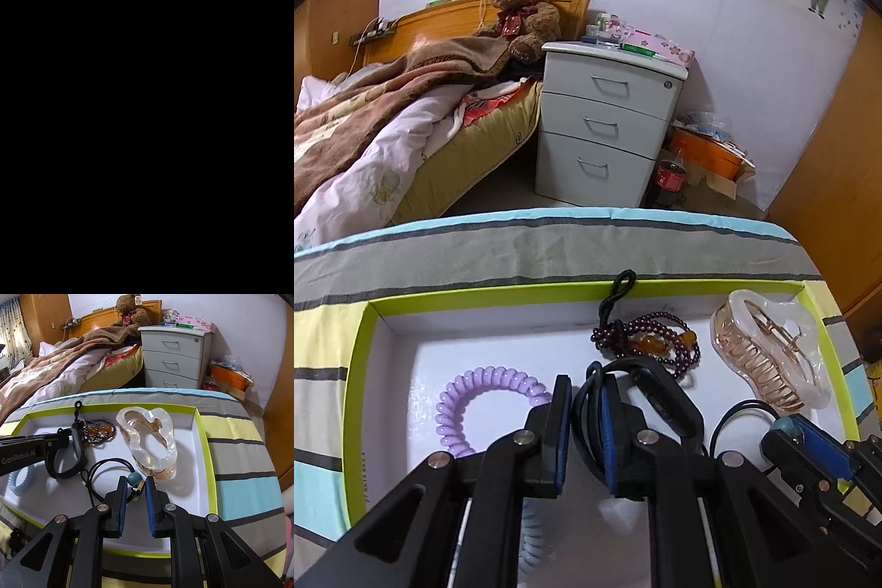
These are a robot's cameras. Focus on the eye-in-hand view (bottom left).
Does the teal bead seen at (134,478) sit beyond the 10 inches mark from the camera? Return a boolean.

false

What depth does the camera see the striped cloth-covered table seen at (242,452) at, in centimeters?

15.3 centimeters

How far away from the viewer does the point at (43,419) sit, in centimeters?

18.7 centimeters

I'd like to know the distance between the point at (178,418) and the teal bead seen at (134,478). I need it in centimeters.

9.3 centimeters

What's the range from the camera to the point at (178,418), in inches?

6.7 inches

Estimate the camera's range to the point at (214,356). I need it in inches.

35.4 inches

